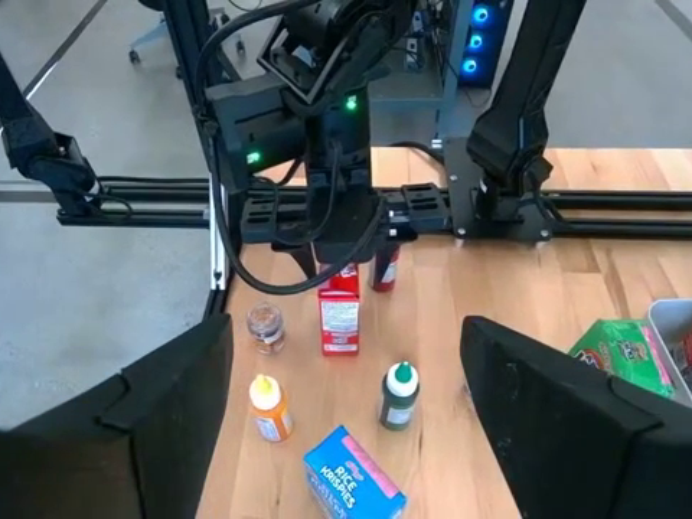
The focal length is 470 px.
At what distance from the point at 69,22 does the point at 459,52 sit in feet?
8.803

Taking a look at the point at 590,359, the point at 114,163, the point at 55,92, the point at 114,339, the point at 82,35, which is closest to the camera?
the point at 590,359

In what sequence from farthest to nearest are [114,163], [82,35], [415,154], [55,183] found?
[82,35], [114,163], [415,154], [55,183]

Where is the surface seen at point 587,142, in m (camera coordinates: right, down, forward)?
(1.046, -0.512, 2.115)

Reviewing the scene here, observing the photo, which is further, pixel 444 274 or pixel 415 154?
pixel 415 154

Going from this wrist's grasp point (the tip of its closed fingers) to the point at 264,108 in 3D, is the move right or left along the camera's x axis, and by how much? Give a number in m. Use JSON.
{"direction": "left", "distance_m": 0.059}

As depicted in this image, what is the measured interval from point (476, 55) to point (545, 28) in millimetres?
1924

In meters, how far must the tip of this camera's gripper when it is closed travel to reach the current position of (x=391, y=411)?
0.374

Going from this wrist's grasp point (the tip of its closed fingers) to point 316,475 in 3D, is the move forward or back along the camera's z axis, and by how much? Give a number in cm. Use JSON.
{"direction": "forward", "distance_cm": 24.3}

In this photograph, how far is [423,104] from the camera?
2.012 meters

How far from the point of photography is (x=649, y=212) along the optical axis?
0.678m

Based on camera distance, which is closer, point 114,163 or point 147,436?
point 147,436

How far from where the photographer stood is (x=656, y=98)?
2311mm

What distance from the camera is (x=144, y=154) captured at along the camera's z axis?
2101 millimetres

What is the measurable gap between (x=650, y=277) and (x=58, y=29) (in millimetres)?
3621

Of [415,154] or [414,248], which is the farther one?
[415,154]

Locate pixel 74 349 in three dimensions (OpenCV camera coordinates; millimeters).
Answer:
(-901, 299, 1480)

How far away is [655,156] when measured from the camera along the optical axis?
2.488 ft

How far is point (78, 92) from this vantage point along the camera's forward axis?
245.4 cm

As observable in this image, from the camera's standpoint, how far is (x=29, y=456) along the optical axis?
0.128 ft

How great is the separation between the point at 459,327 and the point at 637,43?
9.195 feet

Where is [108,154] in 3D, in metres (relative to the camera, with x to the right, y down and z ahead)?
(-1.116, -0.492, 2.108)

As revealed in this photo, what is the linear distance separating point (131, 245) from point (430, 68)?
1516 mm

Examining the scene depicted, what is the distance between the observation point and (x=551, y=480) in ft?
0.254

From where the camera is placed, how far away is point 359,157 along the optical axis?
14.84 inches

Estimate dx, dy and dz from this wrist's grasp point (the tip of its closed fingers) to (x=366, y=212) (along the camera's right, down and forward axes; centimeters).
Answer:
(1.4, -5.5, 26.9)

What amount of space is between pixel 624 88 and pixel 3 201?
9.672ft
